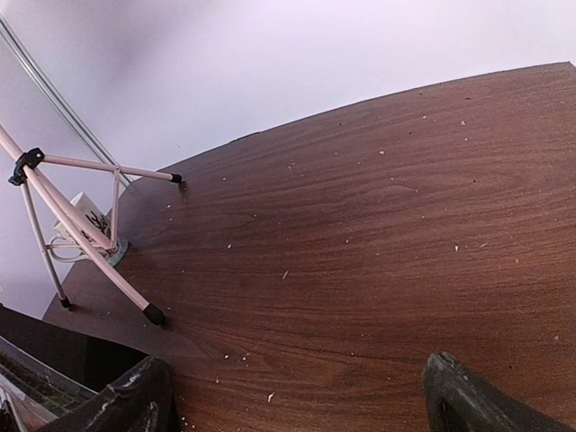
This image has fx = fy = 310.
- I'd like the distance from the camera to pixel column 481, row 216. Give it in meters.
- It's roughly 0.236 m from the lens.
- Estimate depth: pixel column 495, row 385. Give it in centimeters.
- Maybe 14.5 cm.
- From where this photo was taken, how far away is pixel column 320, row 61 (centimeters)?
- The camera is 46.0 cm from pixel column 320, row 61.
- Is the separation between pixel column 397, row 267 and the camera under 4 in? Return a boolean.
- False
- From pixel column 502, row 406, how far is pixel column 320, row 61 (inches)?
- Estimated: 19.9 in.
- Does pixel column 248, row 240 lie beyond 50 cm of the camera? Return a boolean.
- False
